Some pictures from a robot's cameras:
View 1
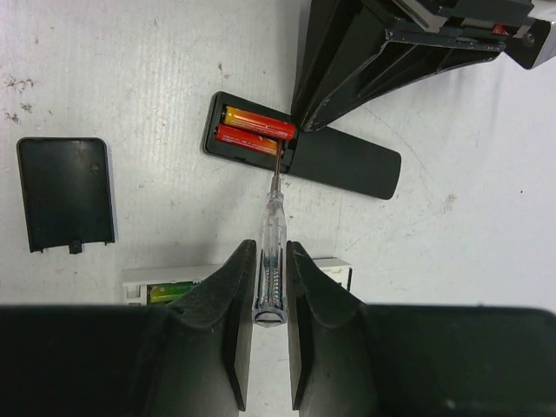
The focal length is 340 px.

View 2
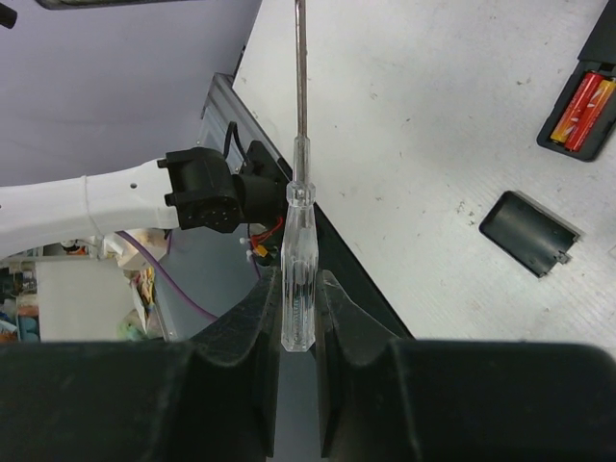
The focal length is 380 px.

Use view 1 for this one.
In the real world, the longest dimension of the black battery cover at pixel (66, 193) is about six centimetres.
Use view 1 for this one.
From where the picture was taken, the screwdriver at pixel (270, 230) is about fifteen centimetres away.
